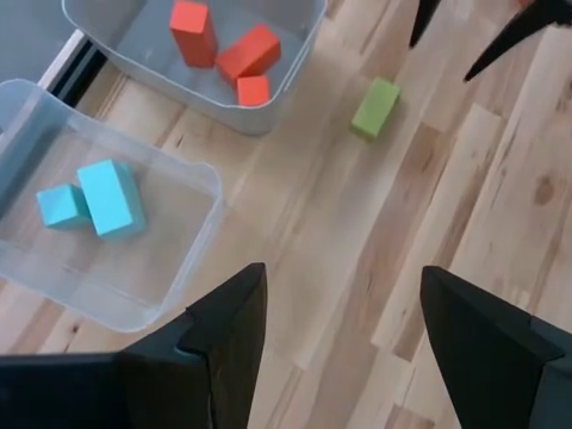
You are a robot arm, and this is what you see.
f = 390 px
Q: How far does the blue bin located at (8,167) sit from the gripper fingertips?
A: 37.6 cm.
